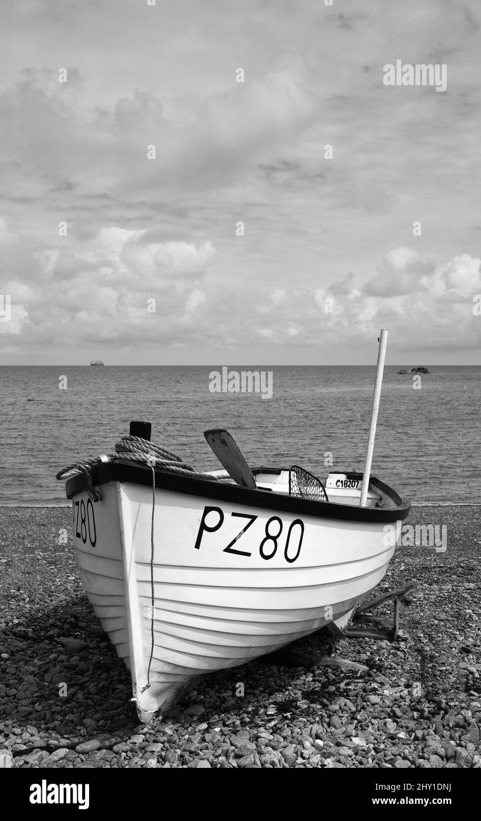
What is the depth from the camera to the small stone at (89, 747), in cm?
515.2
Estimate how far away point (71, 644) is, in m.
7.324
